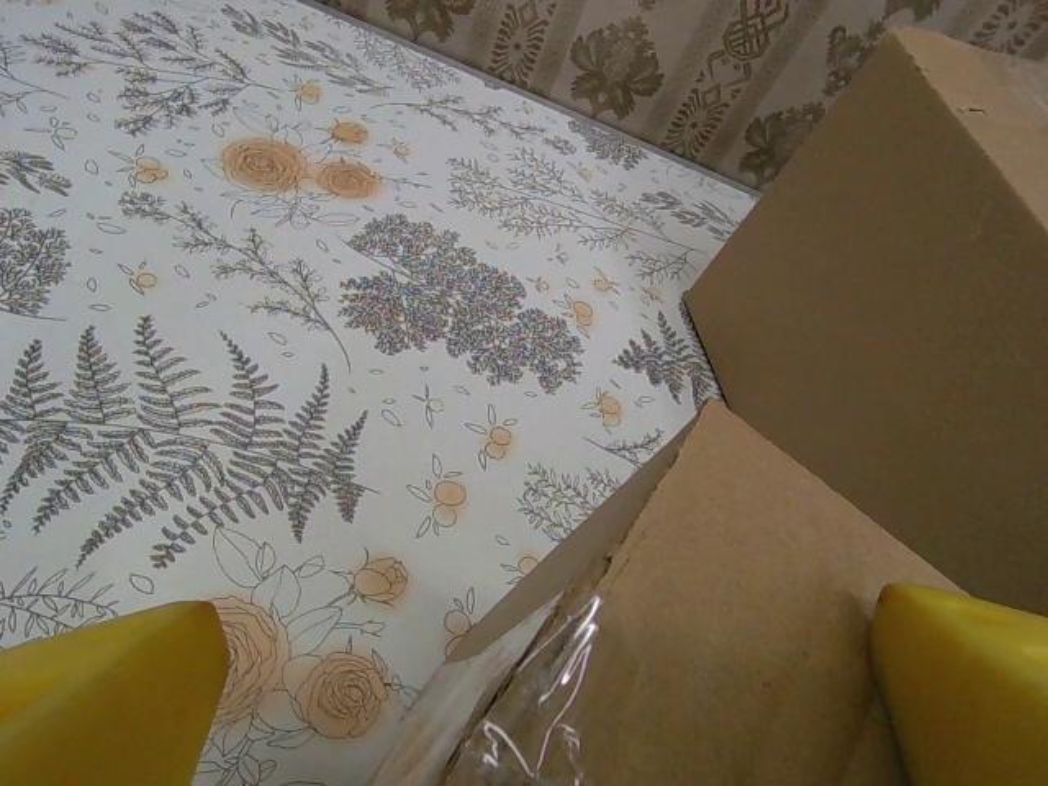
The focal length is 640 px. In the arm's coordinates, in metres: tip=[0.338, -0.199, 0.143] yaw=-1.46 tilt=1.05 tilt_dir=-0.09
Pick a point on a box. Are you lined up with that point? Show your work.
Box: at (737, 605)
Spot straight below the gripper: (541, 627)
Error right in the image ≈ 0.025 m
Error up in the image ≈ 0.001 m
Image right, in the arm's axes = (cos(yaw), sin(yaw)) = (cos(-1.46), sin(-1.46)) = (0.111, -0.994)
Image up, in the arm's axes = (-sin(yaw), cos(yaw)) = (0.994, 0.111)
Move = error right × image right + error up × image up = 0.025 × (0.111, -0.994) + 0.001 × (0.994, 0.111) = (0.004, -0.025) m
New position = tip + move = (0.338, -0.199) + (0.004, -0.025) = (0.342, -0.224) m
Distance to move = √(0.004² + (-0.025)²) = 0.025 m
Lined up (within 0.02 m)? 0.025 ≥ 0.02, so no
